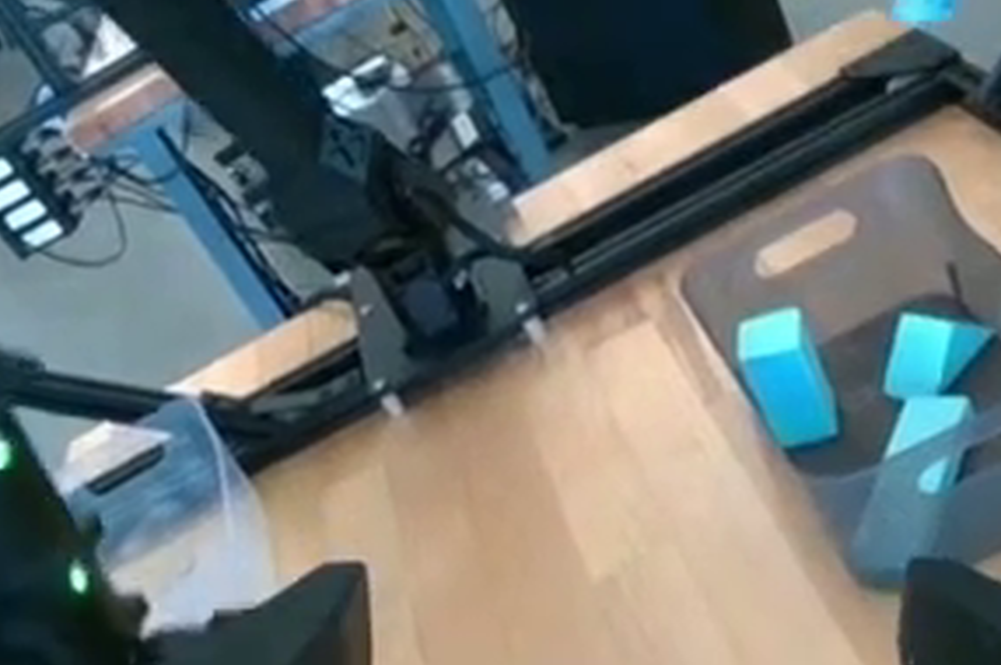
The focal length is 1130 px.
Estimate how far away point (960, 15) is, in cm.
253.3
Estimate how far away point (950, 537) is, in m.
0.452
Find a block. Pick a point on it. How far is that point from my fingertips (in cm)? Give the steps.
Where the fingertips would meet: pixel (654, 612), depth ≈ 10.9 cm
Block: pixel (778, 362), depth ≈ 52.0 cm
Forward = object depth - fingertip depth = 52.0 - 10.9 = 41.1 cm
Right of the fingertips ≈ 9.7 cm
Down from the fingertips ≈ -4.5 cm
Distance = sqrt(forward^2 + right^2 + down^2) = sqrt(41.1^2 + 9.7^2 + (-4.5)^2) = 42.5 cm
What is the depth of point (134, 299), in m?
3.106
